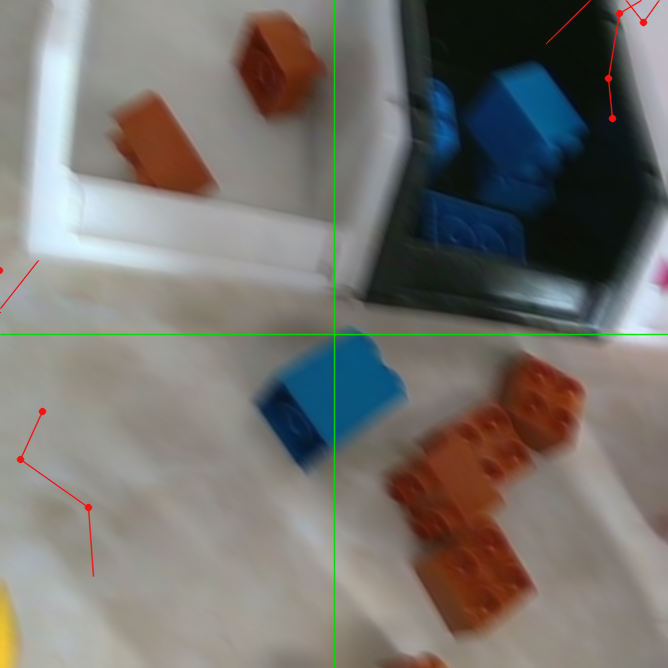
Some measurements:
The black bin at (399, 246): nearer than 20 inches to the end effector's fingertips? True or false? true
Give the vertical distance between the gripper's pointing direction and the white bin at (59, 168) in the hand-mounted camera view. up: 0.7 inches
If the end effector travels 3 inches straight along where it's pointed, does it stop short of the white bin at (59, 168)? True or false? true
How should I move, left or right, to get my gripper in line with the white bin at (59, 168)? left
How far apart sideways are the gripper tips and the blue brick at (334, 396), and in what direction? left: 0.7 inches
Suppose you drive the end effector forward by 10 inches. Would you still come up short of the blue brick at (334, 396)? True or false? false
